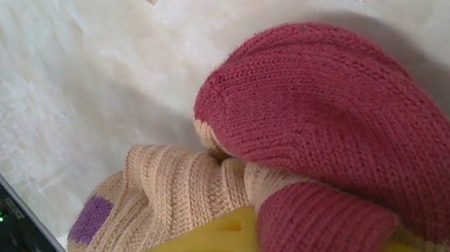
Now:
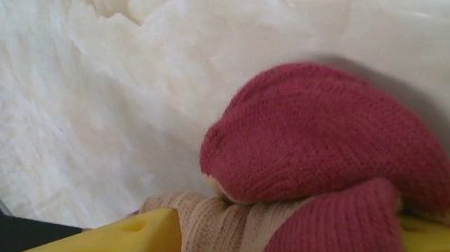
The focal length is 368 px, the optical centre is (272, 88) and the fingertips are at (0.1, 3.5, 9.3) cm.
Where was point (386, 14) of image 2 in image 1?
out of view
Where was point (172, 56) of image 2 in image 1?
[194, 40]
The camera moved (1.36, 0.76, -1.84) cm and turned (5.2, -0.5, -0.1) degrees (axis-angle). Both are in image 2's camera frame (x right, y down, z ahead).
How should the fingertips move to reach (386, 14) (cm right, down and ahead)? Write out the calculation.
Match in image 1: out of view, so can't triangulate
Depth ≈ 8.6 cm
Right of the camera = (x - centre x) × depth / focal length = (386 - 272) × 8.6 / 368 = 2.7 cm
Down from the camera = (y - centre y) × depth / focal length = (14 - 88) × 8.6 / 368 = -1.7 cm
Offset = (right, down, depth) - fingertips = (2.7, -1.7, 8.6) - (0.1, 3.5, 9.3) = (2.6, -5.2, -0.7) cm
Between the fingers? no
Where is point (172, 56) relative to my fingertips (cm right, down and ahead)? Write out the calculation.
Match in image 1: (194, 40)
Lens distortion: small
Corrected for the turn = (194, 40) rotated by (-5.2, 0.5, 0.1) degrees = (198, 74)
Disparity in x = 198 - 172 = 26 px
Pixels from centre = 198 - 272 = -74 px
Depth = (focal length × move right - pixels from centre × move ahead) / disparity = (368 × 1.36 - (-74) × (-1.84)) / 26 = (500.48 - 136.16) / 26 = 364.32 / 26 = 14.0 cm
Right of the camera = (x - centre x) × depth / focal length = (172 - 272) × 14.0 / 368 = -3.8 cm
Down from the camera = (y - centre y) × depth / focal length = (56 - 88) × 14.0 / 368 = -1.2 cm
Offset = (right, down, depth) - fingertips = (-3.8, -1.2, 14.0) - (0.1, 3.5, 9.3) = (-3.9, -4.7, 4.7) cm
Between the fingers? no
